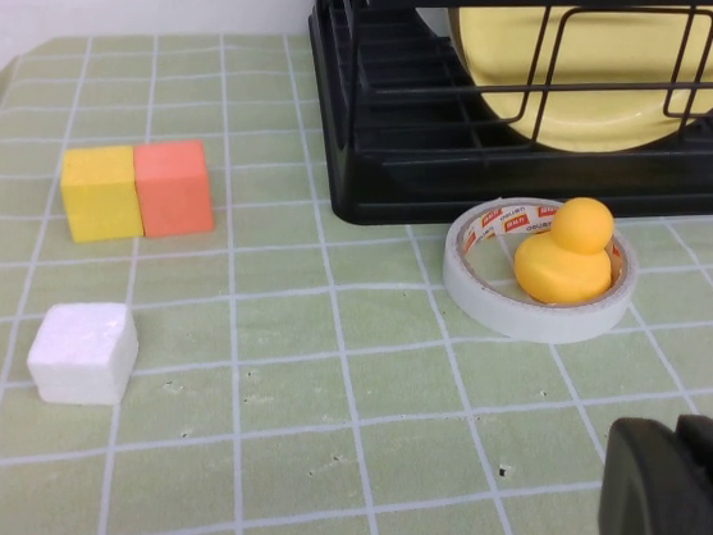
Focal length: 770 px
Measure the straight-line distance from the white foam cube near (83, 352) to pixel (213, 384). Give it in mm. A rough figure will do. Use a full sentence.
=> The real-world distance between the white foam cube near (83, 352) and pixel (213, 384) is approximately 56 mm.
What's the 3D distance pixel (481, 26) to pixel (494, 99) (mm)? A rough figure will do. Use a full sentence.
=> Pixel (494, 99) lies at a distance from pixel (481, 26) of about 42 mm.
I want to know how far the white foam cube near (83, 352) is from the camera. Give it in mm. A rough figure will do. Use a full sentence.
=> Relative to the camera, the white foam cube near (83, 352) sits at a depth of 323 mm.
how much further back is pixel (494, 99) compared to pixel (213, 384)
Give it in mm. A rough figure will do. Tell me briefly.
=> Relative to pixel (213, 384), pixel (494, 99) is further back by 109 mm.
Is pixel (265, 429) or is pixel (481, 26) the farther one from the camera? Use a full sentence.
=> Of pixel (265, 429) and pixel (481, 26), the camera is farther from pixel (481, 26).
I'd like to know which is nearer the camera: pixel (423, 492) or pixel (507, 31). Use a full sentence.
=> Between pixel (423, 492) and pixel (507, 31), the one closer to the camera is pixel (423, 492).
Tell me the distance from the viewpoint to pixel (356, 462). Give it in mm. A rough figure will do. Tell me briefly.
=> Pixel (356, 462) has a depth from the camera of 314 mm.
